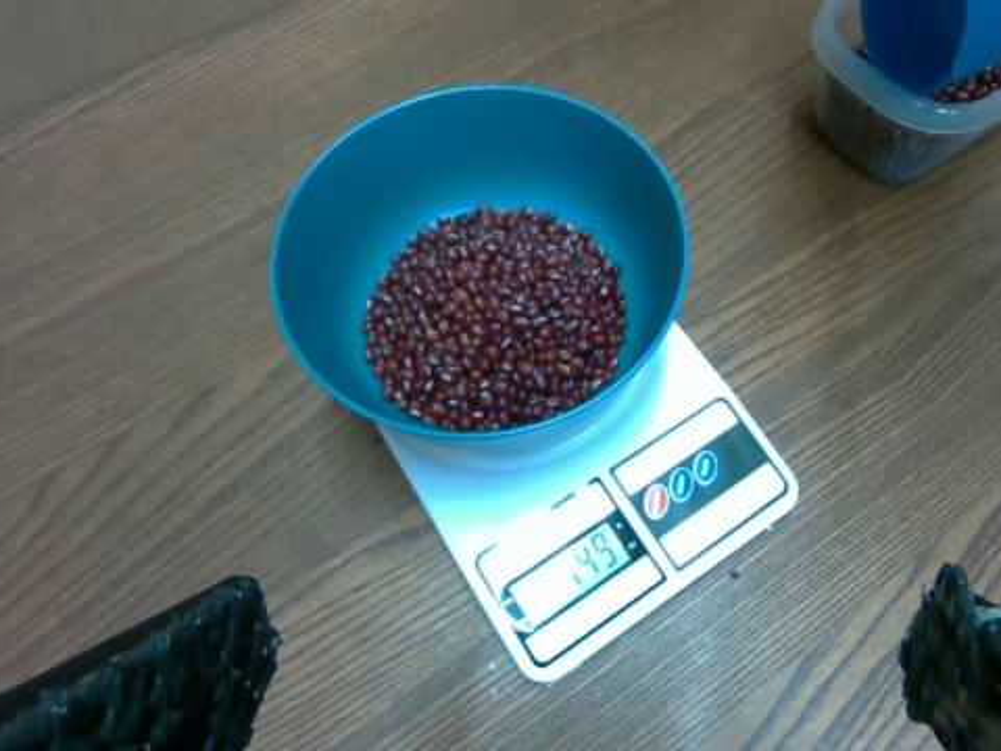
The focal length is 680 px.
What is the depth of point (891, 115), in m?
0.351
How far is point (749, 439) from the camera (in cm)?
32.6
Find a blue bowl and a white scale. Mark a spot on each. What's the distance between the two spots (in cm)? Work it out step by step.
Blue bowl: at (509, 147), depth ≈ 32.6 cm
White scale: at (593, 514), depth ≈ 31.0 cm
Gap across the image ≈ 17.8 cm
Depth gap = 32.6 − 31.0 = 1.6 cm
Distance = √(gap across the image² + depth gap²) = √(17.8² + 1.6²) = 17.9 cm
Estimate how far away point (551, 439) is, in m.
0.309
